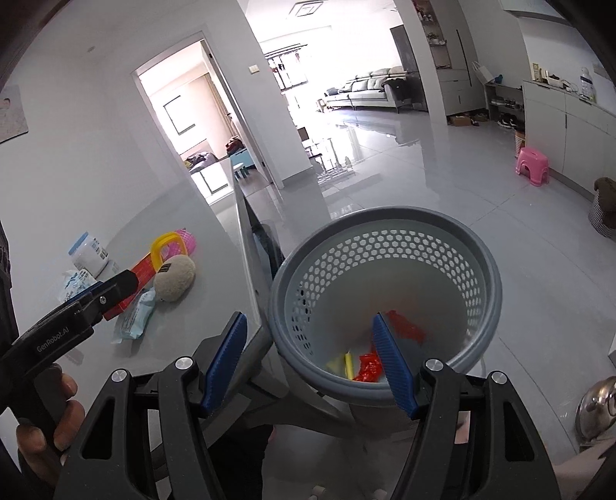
line length the light blue packet at (133, 315) to the yellow scrap at (347, 365) (centimeters)	39
distance from the bench at (215, 282) to the grey perforated basket at (385, 292) (centimeters)	28
the surface at (451, 213) depth from viewpoint (centimeters)	132
lens-to-surface at (483, 107) distance (centimeters)	238
camera-to-yellow scrap at (347, 365) distance (centimeters)	43
Distance (the surface at (490, 257), the surface at (372, 67)) (centimeters)	586
